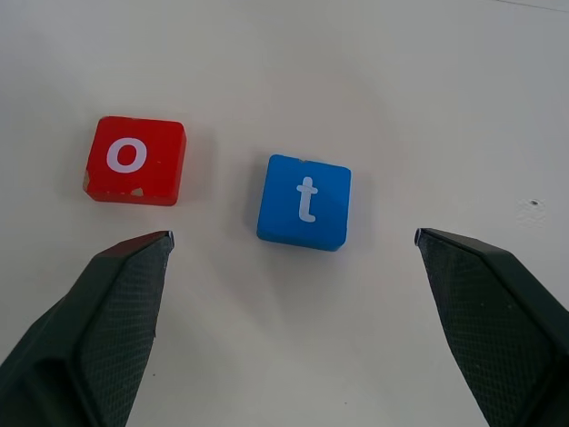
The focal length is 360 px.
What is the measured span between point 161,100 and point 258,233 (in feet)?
0.264

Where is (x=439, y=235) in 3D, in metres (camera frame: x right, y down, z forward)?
(0.040, 0.006, 0.092)

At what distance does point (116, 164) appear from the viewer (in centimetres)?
13.7

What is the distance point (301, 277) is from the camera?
5.70 inches

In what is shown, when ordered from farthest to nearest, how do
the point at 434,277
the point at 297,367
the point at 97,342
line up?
the point at 297,367
the point at 434,277
the point at 97,342

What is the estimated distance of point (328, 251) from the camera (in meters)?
0.143

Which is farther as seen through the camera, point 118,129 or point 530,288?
point 118,129

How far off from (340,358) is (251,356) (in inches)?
1.33

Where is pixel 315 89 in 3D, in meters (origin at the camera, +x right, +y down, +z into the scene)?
(0.015, -0.061, 0.177)

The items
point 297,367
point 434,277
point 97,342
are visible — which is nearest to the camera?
point 97,342

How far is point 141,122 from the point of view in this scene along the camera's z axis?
0.145m

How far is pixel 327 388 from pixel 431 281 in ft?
0.203

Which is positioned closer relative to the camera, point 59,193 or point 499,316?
point 499,316

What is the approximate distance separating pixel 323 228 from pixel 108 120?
0.097 meters

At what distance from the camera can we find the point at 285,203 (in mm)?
141

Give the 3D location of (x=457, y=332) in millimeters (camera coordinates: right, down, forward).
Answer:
(40, 27, 82)

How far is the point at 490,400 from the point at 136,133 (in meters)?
0.142

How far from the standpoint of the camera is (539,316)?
6.1 cm

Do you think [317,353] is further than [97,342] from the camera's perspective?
Yes

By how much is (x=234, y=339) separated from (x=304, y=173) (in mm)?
70

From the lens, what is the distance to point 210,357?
13.0 centimetres

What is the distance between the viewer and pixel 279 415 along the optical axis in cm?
12.4

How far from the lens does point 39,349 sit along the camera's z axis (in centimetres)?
5.7
